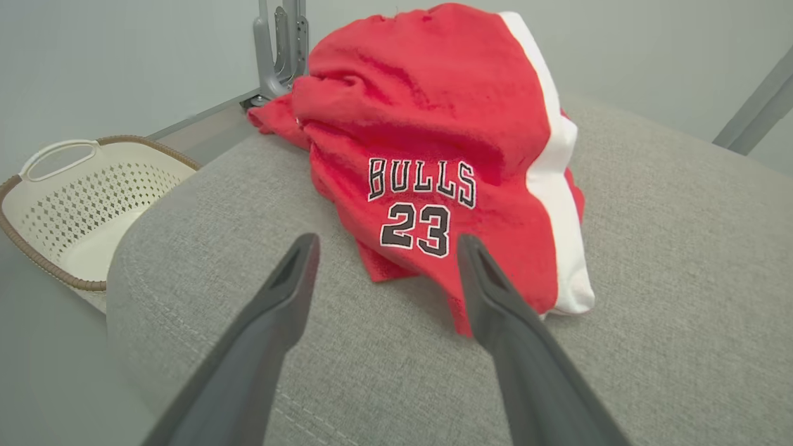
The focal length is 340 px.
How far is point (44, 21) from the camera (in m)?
0.470
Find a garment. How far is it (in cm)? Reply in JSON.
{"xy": [424, 116], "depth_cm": 18.0}
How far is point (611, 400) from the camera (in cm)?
16.4
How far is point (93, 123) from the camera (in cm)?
59.5
